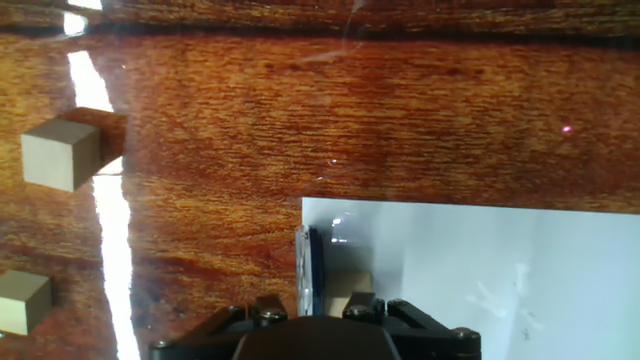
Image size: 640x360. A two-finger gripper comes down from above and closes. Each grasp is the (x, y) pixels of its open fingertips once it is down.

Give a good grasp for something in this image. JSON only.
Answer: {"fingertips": [[14, 141], [129, 151]]}

